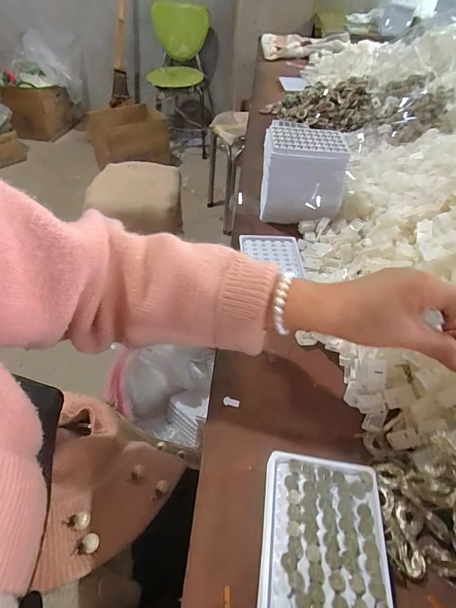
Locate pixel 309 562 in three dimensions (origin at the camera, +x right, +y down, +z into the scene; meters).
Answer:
(0.062, 0.199, 0.260)

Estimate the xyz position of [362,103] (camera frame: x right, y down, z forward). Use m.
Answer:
(0.370, -0.551, 0.932)

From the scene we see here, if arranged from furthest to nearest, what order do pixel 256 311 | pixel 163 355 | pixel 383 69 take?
pixel 383 69 → pixel 163 355 → pixel 256 311

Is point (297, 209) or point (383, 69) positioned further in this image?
point (383, 69)

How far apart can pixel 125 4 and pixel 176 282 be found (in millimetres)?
2696

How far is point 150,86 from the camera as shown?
2.273m

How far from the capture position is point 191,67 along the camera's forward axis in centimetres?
236.0

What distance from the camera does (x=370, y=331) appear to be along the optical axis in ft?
0.898

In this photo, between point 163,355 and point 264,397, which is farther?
point 163,355

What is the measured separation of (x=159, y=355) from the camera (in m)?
0.862

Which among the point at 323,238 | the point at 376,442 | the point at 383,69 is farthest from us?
the point at 383,69

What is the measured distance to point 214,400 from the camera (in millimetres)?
372

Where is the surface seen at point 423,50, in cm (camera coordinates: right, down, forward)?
(69.0, -89.5, 119.2)

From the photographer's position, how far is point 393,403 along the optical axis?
0.354 meters

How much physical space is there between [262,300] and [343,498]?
0.186 m

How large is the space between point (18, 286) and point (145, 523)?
305mm

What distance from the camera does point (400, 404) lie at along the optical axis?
1.148 feet

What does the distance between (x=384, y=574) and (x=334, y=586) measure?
4.3 cm

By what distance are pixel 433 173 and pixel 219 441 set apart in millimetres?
560

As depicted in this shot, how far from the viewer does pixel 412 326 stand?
27.1 cm

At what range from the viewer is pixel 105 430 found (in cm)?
47.8

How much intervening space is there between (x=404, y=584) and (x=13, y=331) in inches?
14.63

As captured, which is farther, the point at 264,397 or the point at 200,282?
the point at 264,397
